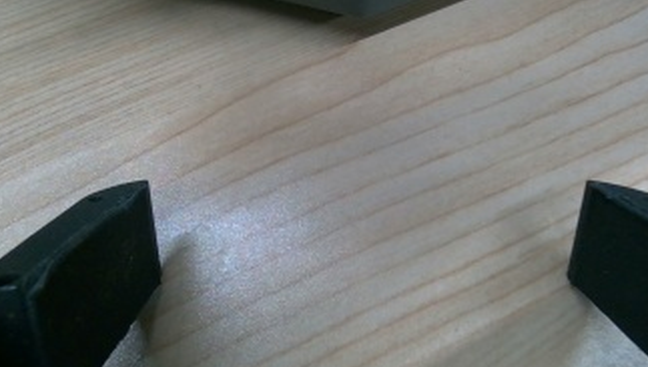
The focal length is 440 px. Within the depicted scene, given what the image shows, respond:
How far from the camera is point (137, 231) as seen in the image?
0.083 meters

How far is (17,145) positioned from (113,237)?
8.3 cm

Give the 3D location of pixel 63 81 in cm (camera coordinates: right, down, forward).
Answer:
(-8.6, -3.4, 14.1)

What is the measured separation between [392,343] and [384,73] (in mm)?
84

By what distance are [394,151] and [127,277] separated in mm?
80

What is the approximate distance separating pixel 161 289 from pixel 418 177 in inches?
3.00

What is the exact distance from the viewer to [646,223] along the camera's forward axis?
0.234 ft

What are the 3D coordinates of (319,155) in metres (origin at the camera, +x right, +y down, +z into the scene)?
(-0.001, -0.008, 0.129)

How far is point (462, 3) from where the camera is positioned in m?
0.157

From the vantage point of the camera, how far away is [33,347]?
0.061 metres

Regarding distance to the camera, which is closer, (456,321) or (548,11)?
(456,321)

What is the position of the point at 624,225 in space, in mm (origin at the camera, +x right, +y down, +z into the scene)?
(52, 7, 76)

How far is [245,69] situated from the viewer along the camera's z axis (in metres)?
0.144

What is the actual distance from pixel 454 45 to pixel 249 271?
0.101 m

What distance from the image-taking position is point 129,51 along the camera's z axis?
147 mm

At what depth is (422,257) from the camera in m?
0.116

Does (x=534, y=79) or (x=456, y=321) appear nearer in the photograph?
(x=456, y=321)

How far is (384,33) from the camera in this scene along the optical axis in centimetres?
15.0

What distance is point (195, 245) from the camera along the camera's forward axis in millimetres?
117

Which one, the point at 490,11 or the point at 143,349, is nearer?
the point at 143,349

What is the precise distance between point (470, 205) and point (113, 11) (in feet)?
0.460
